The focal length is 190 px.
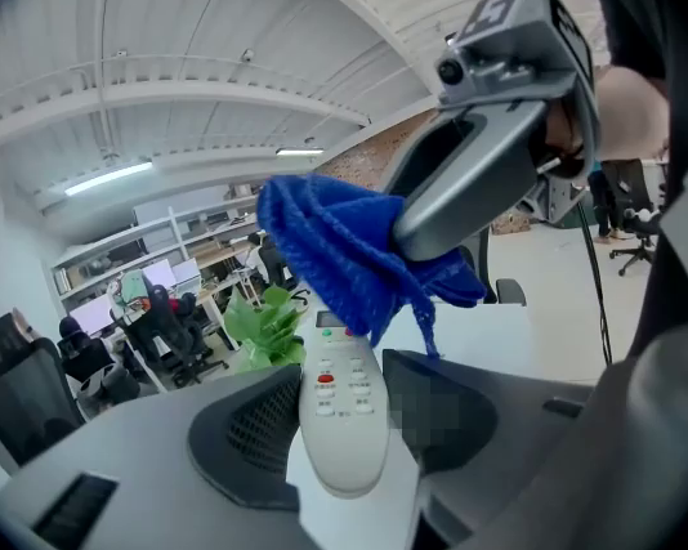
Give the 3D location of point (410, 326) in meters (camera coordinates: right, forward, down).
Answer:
(0.160, 0.453, 0.126)

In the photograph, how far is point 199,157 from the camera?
2.421 m

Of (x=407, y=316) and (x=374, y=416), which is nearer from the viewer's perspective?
(x=374, y=416)

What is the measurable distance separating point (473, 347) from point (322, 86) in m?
3.365

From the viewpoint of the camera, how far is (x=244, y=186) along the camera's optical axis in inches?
114.02

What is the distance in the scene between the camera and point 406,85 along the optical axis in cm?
240.4

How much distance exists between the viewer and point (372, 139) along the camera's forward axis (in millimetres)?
3649

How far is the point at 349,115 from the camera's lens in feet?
9.755

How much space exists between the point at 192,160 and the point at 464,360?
392.3cm

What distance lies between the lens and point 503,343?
302mm

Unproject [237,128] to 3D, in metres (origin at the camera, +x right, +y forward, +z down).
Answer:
(-1.690, 2.339, -2.303)

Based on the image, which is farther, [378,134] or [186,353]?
[378,134]

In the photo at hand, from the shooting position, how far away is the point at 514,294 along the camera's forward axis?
0.507 meters

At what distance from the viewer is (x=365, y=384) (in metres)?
0.087

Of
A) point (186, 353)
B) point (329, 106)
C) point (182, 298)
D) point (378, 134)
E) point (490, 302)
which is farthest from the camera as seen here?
point (378, 134)

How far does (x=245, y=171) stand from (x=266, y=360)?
428.3 cm

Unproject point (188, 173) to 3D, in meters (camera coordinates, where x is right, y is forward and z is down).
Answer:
(-2.718, 2.560, -1.731)

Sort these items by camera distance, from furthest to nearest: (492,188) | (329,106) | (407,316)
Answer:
(329,106) > (407,316) > (492,188)

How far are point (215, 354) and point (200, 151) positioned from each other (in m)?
3.170

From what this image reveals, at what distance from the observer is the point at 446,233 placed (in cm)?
7.0

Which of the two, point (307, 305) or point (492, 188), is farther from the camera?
point (307, 305)

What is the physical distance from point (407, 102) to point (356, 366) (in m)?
4.792

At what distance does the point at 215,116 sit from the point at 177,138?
0.674m
